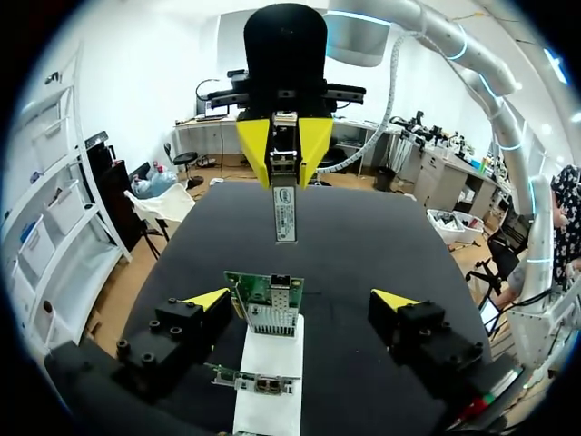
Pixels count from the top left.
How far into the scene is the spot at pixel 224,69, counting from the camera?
Around 202.3 cm.
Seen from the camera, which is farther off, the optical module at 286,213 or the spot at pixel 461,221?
Farther: the spot at pixel 461,221
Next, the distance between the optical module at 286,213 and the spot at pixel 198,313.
Roughly 8.9 cm in a straight line.
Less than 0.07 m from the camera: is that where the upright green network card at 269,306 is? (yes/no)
No
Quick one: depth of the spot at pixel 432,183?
Estimated at 151.3 cm.
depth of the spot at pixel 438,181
The camera is 142.7 cm from the spot at pixel 438,181.
